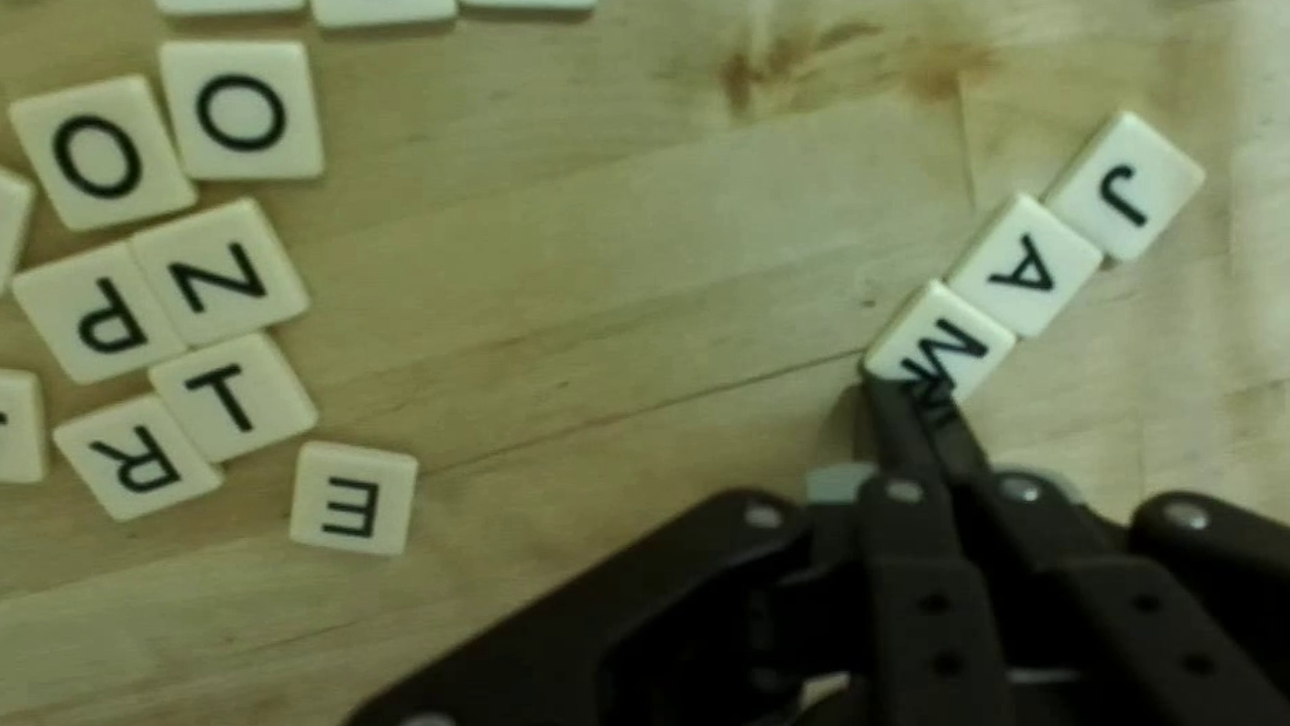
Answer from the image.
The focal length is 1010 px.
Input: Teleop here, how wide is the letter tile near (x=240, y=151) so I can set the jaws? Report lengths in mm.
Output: approx. 19 millimeters
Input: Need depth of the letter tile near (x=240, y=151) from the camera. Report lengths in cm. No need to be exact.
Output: approx. 14 centimeters
